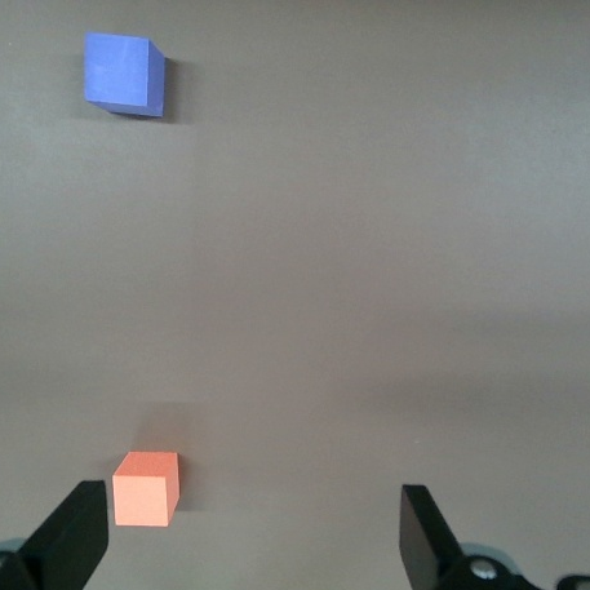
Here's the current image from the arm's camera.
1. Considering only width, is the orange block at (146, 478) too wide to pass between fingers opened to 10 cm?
No.
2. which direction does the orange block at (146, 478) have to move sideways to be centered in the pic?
right
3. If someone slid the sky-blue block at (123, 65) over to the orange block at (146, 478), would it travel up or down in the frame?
down
